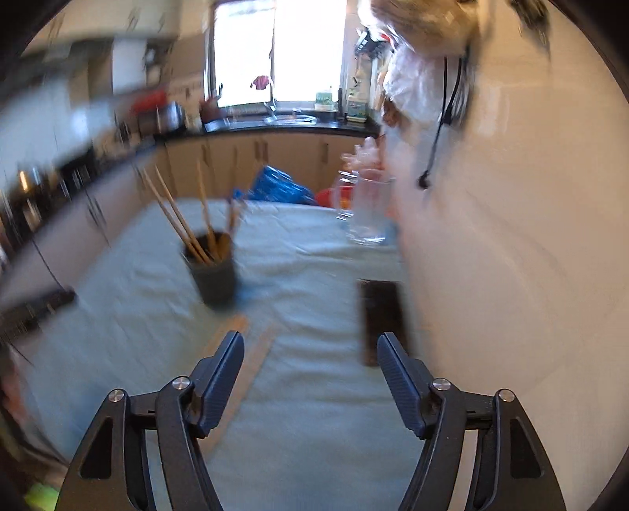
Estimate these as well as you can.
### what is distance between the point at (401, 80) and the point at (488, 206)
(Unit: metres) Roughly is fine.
Estimated: 0.41 metres.

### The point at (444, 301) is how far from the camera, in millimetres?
The depth is 500 millimetres.

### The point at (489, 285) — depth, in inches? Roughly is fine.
Looks like 13 inches.

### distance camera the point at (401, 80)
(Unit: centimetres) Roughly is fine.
Approximately 45 centimetres.

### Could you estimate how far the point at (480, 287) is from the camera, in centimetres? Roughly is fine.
Looks like 36 centimetres.

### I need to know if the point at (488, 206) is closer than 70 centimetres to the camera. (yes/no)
yes

